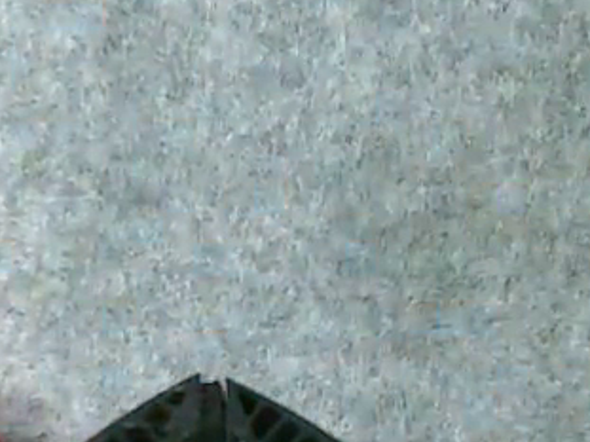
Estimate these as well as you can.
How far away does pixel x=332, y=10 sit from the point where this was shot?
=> 16.3 cm.
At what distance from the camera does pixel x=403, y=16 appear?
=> 16.4 cm.
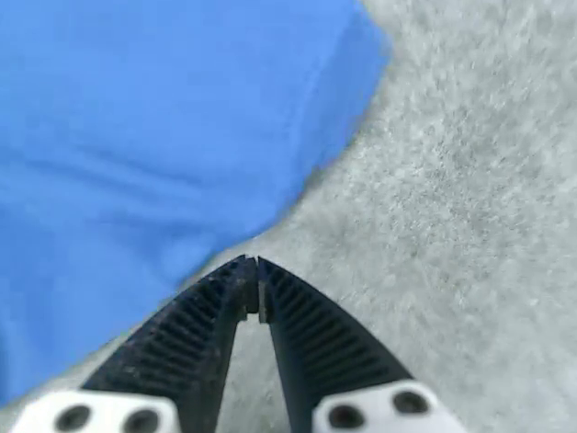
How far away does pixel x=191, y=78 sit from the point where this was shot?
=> 15.3 cm.
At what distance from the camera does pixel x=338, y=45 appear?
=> 16.0 cm.
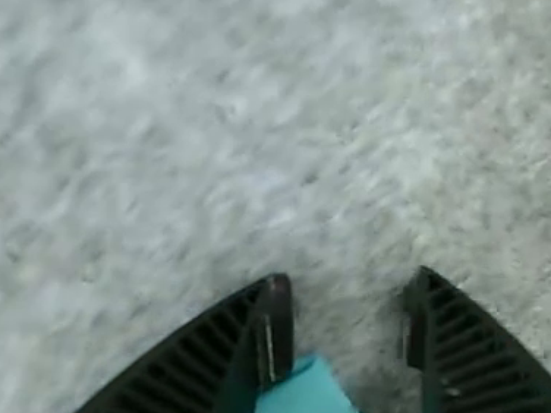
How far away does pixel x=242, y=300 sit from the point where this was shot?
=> 11.4 cm.
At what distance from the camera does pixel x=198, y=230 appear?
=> 11.4 cm.
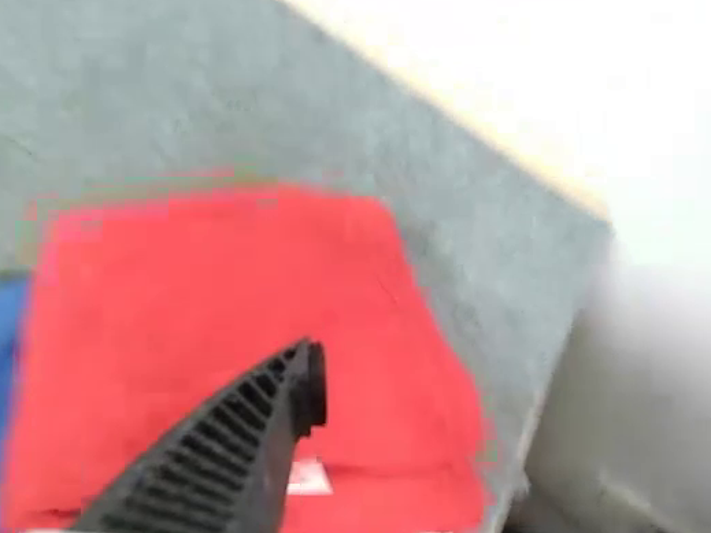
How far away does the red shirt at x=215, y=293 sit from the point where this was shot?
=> 28.7 cm.
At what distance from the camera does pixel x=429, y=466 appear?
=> 27.1 cm.
